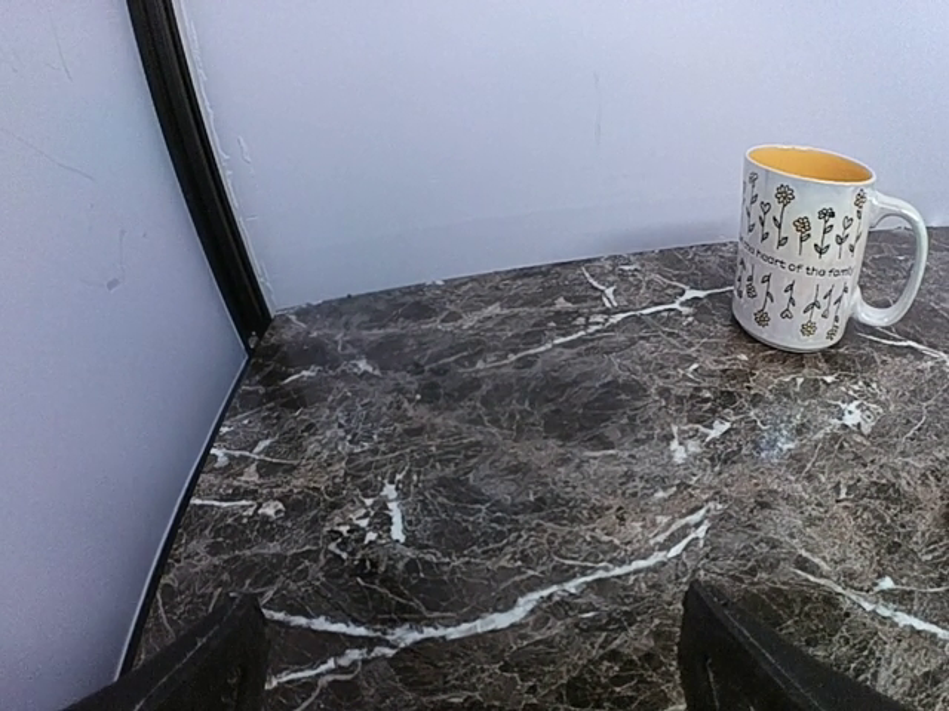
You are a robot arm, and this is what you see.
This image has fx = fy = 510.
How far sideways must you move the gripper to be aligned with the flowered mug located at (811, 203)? Right 7.5 in
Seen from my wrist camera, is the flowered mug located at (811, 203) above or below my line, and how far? Up 2.8 in
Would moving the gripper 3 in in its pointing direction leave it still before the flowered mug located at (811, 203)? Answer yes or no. Yes
